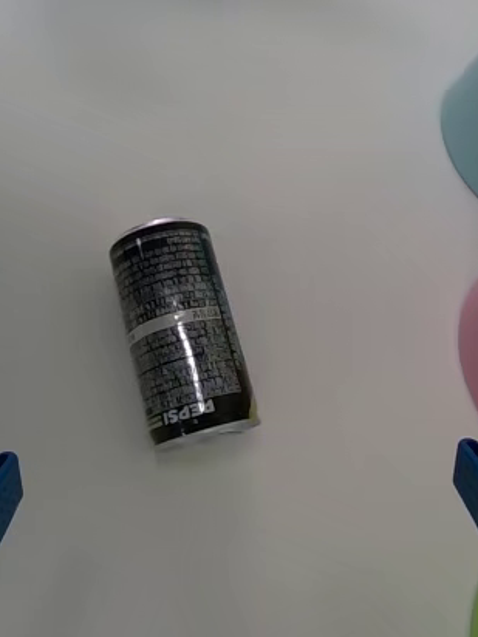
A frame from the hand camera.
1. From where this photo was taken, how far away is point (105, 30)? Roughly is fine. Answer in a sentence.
It's roughly 37 centimetres from the lens.
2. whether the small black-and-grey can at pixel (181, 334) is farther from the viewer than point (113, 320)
No
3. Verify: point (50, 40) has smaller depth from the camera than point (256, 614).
No
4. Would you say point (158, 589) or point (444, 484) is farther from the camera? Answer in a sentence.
Point (444, 484), it's more distant.
